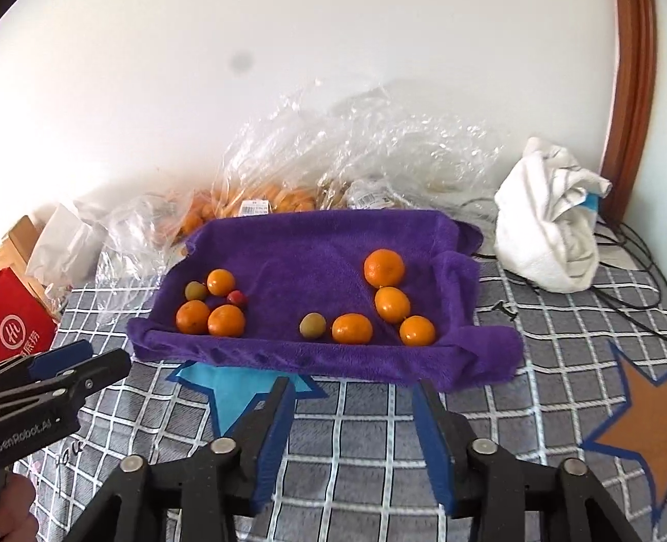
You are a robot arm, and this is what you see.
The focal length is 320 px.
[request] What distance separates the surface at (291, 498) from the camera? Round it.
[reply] about 19 centimetres
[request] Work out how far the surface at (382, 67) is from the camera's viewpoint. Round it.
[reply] about 41 centimetres
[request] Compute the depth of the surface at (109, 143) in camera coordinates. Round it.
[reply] about 51 centimetres
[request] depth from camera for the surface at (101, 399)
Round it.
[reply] about 28 centimetres
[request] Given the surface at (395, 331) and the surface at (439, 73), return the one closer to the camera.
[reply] the surface at (395, 331)
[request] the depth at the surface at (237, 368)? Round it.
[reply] about 29 centimetres
